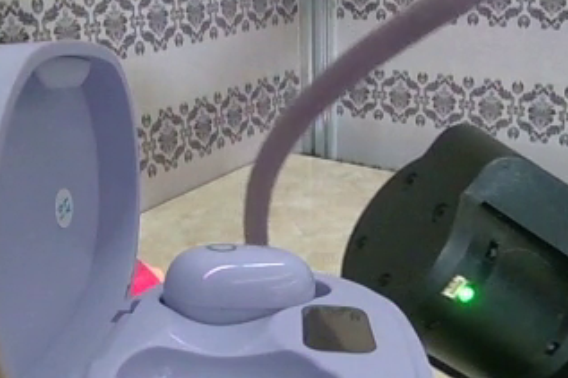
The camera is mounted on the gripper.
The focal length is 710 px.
**If one person said the lid is left of the seated lavender earbud at x=223, y=285 and another said the seated lavender earbud at x=223, y=285 is left of the lid, which claim would be right, the first claim or the second claim? Format: JSON**
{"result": "the first claim"}

**A hand reaching in from which edge of the photo is less likely to knock the lid, right or left? Format: JSON**
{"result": "right"}

**If you convert top-origin pixel y to y-up coordinates using y' = height - y, which has the smaller y', the lid or the seated lavender earbud at x=223, y=285? Format: JSON**
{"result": "the seated lavender earbud"}

